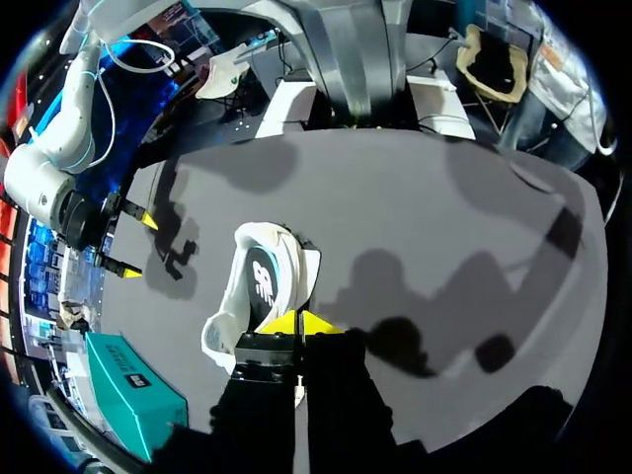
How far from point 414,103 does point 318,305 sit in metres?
0.767

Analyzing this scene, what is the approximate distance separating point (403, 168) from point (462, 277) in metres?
0.194

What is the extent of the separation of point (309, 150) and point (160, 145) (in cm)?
302.9

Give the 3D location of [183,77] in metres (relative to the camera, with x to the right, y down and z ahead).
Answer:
(-2.185, -2.758, 2.327)

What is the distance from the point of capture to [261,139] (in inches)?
16.61

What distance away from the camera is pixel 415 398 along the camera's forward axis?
0.198 m

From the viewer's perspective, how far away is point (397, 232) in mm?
279

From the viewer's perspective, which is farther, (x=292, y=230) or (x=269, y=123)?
(x=269, y=123)

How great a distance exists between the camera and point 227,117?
1.812 m

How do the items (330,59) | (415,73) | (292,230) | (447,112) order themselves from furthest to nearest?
1. (415,73)
2. (447,112)
3. (330,59)
4. (292,230)

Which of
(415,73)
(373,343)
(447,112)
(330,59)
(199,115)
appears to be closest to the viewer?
(373,343)

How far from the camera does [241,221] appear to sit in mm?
369

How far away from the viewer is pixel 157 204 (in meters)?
0.493

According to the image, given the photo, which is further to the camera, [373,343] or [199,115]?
[199,115]

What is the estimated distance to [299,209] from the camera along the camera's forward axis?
0.338 metres

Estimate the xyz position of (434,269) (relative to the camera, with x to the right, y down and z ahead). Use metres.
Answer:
(0.173, 0.045, 0.248)

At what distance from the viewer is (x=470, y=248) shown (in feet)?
0.774

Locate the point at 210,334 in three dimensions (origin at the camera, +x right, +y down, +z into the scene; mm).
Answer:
(-92, 92, 165)

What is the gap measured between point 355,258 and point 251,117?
189.7cm

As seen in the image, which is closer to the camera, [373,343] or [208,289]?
[373,343]

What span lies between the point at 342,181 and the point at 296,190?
0.079 m

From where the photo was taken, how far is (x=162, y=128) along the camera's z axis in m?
2.394

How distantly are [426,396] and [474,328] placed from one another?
0.117 metres
